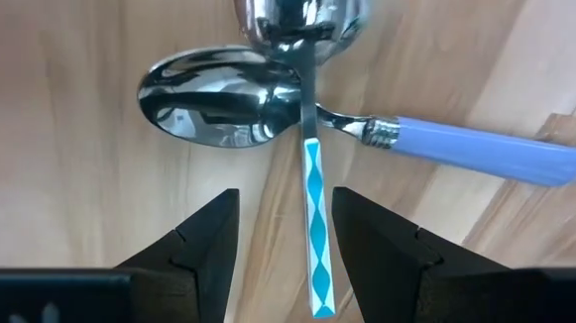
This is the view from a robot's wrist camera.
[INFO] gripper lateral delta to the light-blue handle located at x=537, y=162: right by 3.6 inches
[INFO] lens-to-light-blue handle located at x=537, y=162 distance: 4.6 inches
